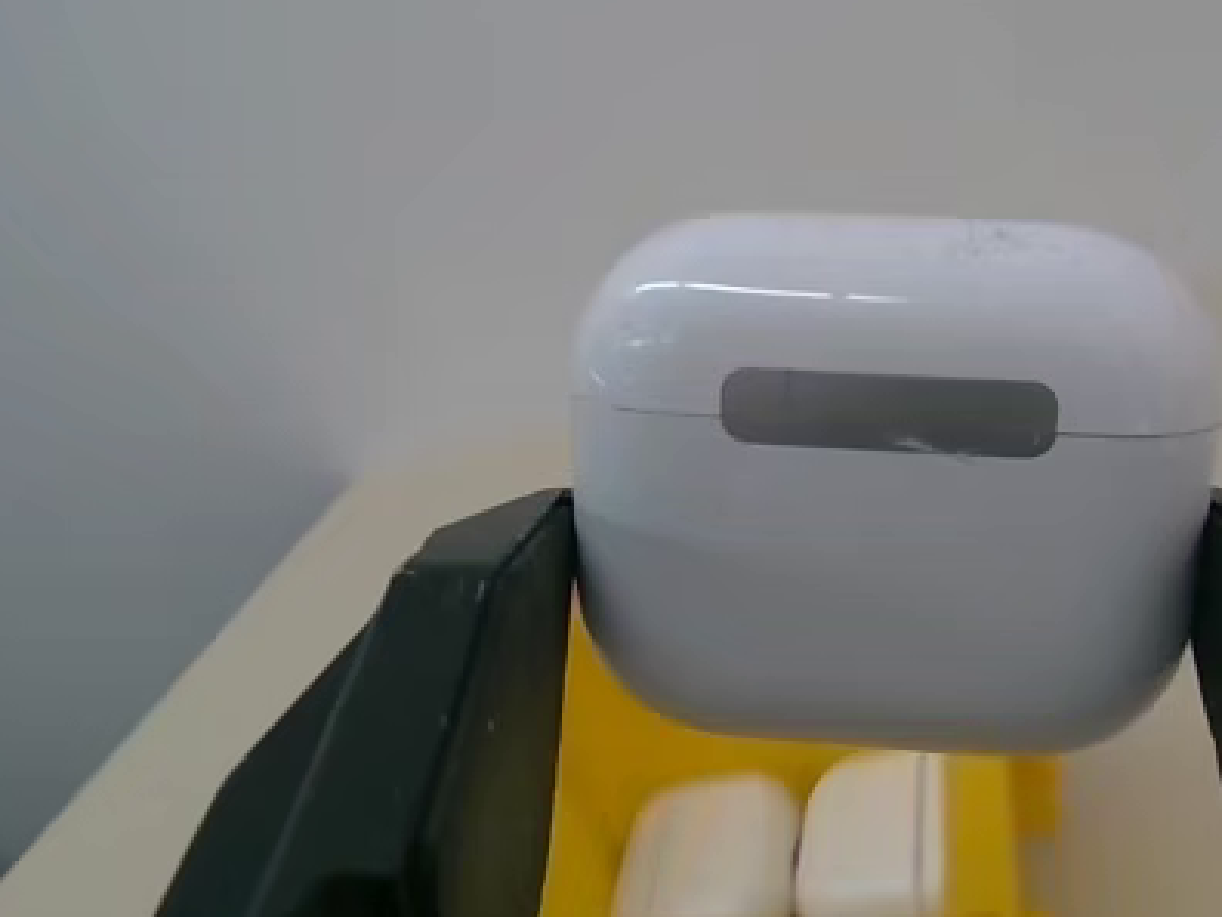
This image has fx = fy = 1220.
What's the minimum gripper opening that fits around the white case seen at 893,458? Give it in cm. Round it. 5 cm.
